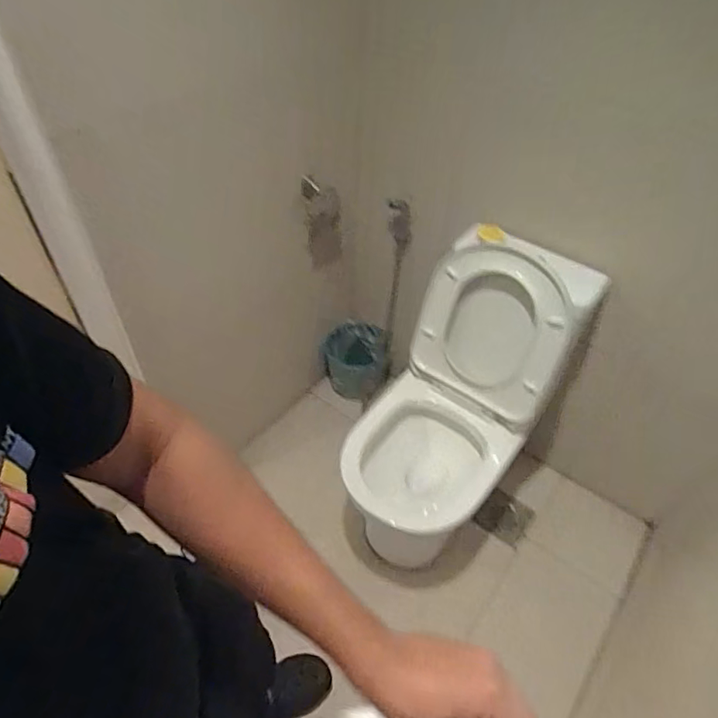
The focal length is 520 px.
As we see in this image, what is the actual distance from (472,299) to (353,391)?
76.9cm

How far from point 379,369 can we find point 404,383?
409 mm

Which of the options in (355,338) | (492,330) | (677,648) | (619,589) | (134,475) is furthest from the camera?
(355,338)

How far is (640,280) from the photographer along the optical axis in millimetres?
1366

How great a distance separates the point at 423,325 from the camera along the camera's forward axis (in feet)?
4.748

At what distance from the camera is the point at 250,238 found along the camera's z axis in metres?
1.557

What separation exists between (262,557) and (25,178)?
91.6 centimetres

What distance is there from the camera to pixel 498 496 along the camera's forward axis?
1.708m

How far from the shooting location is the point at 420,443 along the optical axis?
156.9 centimetres

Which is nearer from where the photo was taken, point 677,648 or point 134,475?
point 134,475

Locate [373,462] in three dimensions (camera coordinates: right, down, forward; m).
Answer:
(0.046, 0.320, 1.619)

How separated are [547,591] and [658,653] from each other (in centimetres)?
33.0

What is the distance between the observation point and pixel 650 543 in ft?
5.416

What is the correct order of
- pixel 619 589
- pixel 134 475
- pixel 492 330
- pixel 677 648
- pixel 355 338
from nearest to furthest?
1. pixel 134 475
2. pixel 492 330
3. pixel 677 648
4. pixel 619 589
5. pixel 355 338

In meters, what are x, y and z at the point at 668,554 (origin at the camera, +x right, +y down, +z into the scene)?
(0.963, 0.609, 1.620)

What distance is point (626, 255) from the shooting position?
1.329 m

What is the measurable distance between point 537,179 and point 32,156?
1076mm

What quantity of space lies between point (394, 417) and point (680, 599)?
1001mm

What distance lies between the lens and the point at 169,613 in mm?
558

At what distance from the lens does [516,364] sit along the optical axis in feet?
4.347

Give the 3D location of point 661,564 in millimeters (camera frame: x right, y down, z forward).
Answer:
(935, 635, 1612)

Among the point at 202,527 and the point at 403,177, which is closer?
the point at 202,527
